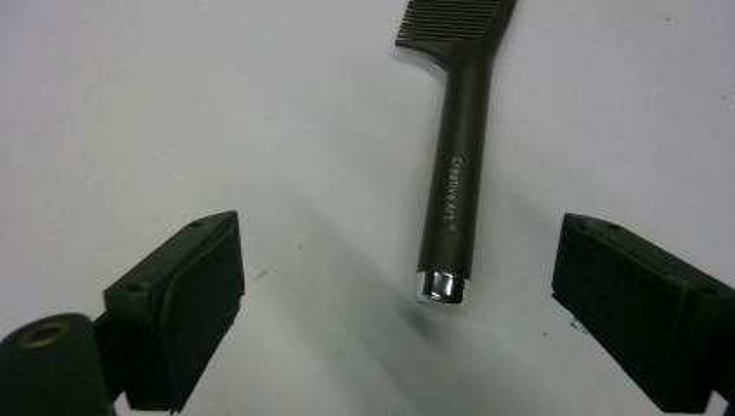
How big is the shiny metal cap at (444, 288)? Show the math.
Real size ≈ 1.4 cm
Edge pixels: (420, 288), (463, 288)
Apparent size = 463 − 420 = 43 px
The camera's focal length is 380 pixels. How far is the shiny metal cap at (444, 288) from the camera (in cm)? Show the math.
Distance = focal length × real size ÷ apparent size = 380 × 1.4 ÷ 43 = 12.4 cm
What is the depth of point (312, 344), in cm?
14.3
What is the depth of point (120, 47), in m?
0.19
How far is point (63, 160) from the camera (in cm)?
17.1
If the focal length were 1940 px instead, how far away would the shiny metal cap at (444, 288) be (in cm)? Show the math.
Distance = focal length × real size ÷ apparent size = 1940 × 1.4 ÷ 43 = 63.2 cm
